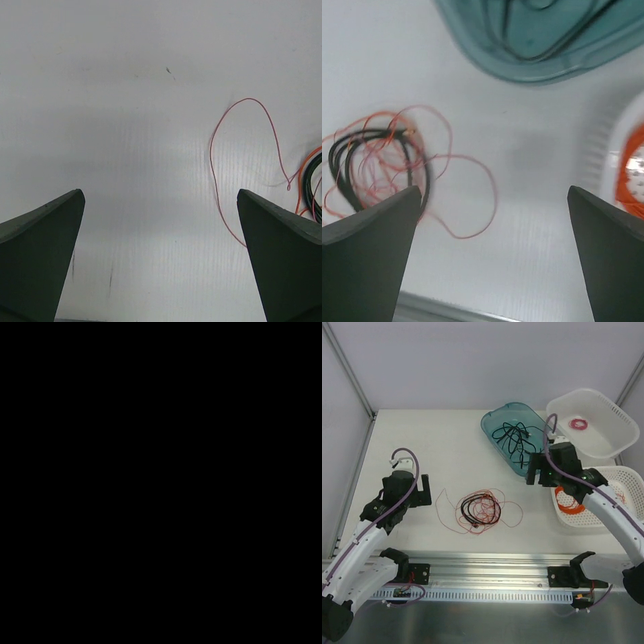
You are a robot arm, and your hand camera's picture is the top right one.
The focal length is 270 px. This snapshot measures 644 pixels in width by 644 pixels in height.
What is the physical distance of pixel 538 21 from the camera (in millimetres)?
295

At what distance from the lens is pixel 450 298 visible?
1.176ft

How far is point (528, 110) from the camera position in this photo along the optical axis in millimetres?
310

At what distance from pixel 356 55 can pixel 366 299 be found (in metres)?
0.351

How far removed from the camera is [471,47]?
0.237 m

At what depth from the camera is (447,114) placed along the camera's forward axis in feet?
1.099

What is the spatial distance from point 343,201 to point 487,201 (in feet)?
0.688

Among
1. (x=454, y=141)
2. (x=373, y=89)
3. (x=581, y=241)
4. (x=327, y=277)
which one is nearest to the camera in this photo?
(x=327, y=277)

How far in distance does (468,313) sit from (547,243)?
147 millimetres

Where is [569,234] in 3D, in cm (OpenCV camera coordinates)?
(10.2, 8.7, 31.0)

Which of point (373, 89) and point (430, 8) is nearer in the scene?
point (430, 8)

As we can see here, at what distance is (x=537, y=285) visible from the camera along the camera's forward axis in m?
0.325

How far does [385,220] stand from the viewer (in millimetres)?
105

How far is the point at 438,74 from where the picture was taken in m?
0.333

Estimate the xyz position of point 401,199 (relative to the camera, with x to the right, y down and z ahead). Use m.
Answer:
(-0.037, 0.017, 0.123)

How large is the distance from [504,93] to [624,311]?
264mm

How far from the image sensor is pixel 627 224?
8.9 cm

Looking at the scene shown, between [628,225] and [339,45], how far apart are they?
0.407m

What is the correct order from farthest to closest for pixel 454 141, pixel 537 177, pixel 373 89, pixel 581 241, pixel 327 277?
pixel 373 89 → pixel 454 141 → pixel 537 177 → pixel 581 241 → pixel 327 277

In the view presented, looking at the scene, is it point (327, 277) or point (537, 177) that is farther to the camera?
point (537, 177)

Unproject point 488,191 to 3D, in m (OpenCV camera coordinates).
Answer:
(0.007, 0.037, 0.330)
